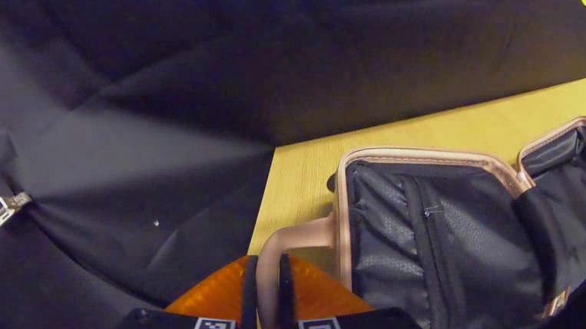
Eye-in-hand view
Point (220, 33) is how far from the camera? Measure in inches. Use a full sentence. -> From the lens, point (220, 33) is about 9.9 in away.
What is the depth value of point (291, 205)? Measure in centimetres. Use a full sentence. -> Point (291, 205) has a depth from the camera of 41.2 cm.
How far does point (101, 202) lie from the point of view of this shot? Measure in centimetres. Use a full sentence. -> Looking through the camera, point (101, 202) is about 33.8 cm away.
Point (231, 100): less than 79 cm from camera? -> yes
